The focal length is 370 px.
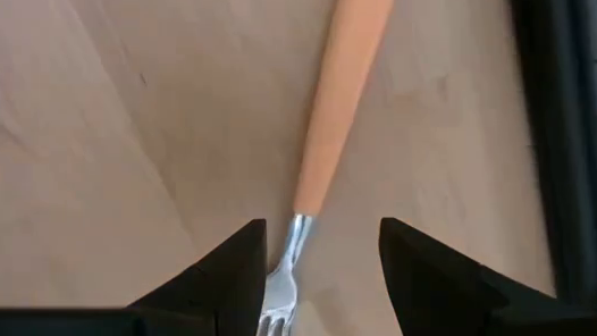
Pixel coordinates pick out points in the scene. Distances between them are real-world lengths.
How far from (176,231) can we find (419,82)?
0.365 feet

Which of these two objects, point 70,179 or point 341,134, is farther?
point 341,134

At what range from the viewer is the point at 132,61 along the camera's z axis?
0.120 meters

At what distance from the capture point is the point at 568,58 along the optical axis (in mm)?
150

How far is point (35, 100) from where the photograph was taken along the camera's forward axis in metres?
0.114

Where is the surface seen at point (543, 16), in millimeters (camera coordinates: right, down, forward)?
(97, -60, 147)

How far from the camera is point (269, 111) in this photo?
0.443ft

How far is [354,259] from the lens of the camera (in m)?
0.157

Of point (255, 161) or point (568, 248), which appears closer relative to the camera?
point (255, 161)

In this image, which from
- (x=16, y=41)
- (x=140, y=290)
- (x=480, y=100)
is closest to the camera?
(x=16, y=41)

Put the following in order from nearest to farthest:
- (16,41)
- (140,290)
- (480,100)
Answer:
(16,41), (140,290), (480,100)

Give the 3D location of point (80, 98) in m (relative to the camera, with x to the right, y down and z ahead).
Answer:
(-0.072, -0.023, 0.118)

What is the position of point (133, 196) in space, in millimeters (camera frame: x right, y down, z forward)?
(-59, 10, 128)

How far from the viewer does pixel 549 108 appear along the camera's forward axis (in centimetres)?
16.0

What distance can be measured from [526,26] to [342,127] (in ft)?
0.289

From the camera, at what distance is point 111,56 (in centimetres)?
11.8

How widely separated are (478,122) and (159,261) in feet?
0.468

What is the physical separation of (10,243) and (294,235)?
0.100m

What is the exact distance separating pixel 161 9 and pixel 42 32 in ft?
0.122

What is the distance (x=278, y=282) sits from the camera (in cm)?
14.9

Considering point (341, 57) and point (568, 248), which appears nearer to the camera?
point (341, 57)

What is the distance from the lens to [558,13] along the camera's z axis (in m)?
0.145
